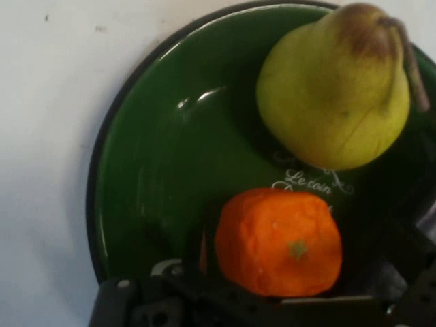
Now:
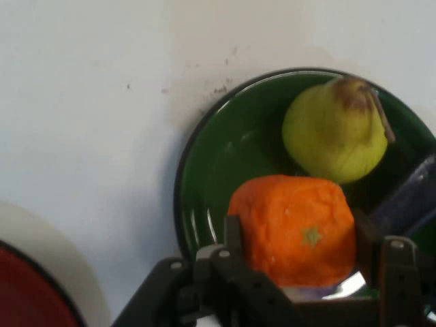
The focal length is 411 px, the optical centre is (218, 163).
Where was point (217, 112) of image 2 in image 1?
[159, 61]
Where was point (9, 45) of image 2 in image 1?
out of view
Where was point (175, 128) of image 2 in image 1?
[102, 82]
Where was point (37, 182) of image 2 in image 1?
out of view
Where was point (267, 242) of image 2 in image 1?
moved
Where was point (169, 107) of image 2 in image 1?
[94, 52]
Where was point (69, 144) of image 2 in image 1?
out of view
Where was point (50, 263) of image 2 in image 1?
out of view
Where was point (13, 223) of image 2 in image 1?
out of view
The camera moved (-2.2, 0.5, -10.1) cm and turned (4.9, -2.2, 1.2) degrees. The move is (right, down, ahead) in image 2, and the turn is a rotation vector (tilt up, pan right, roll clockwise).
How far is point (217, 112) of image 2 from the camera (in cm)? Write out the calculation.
In image 1: (159, 61)
Lens distortion: small
Corrected for the turn = (159, 61) rotated by (-4.9, 2.2, -1.2) degrees = (174, 99)
Disparity in x = 174 - 217 = -43 px
Pixels from centre = 174 - 218 = -44 px
Depth = (focal length * move right - pixels from centre * move ahead) / disparity = (411 * (-2.2) - (-44) * (-10.1)) / (-43) = (-904.2 - 444.4) / (-43) = -1348.6 / (-43) = 31.4 cm
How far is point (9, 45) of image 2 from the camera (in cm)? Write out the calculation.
In image 1: out of view, so can't triangulate
Depth: about 33.4 cm
